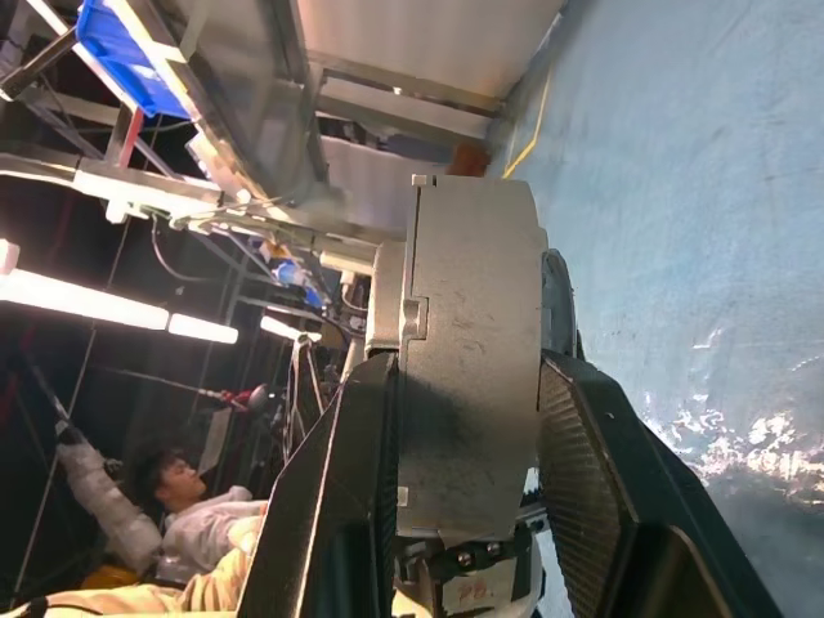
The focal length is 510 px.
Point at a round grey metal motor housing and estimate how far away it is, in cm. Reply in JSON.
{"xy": [465, 388], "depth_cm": 9.1}
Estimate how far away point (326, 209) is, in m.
1.00
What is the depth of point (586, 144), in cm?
44.8
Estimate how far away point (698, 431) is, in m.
0.21
